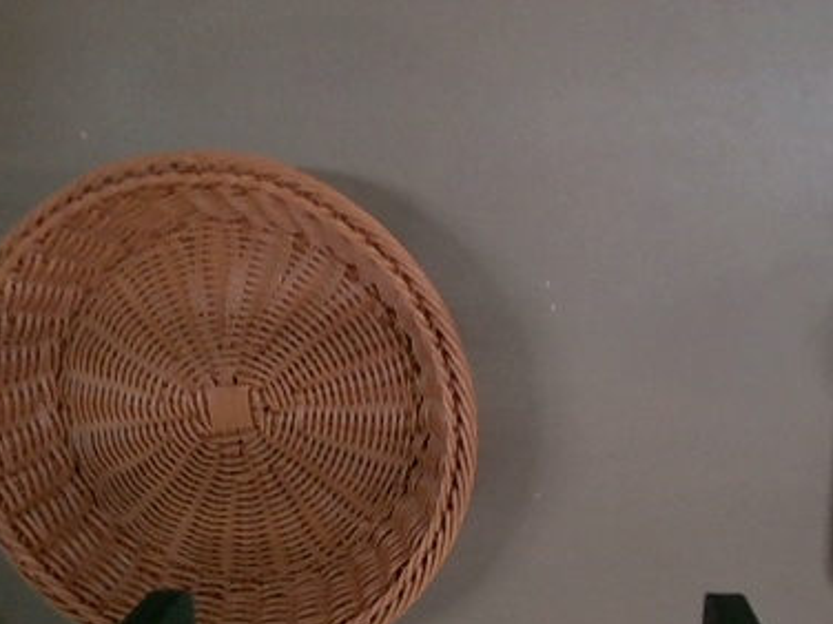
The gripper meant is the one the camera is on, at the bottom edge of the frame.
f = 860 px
Do I correct left or right to get aligned with the basket at [216, 399]? Return JSON. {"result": "left"}
Tell me whether the jaws would still fall short of the basket at [216, 399] once pushed 8.8 inches along their axis. Return JSON. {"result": true}
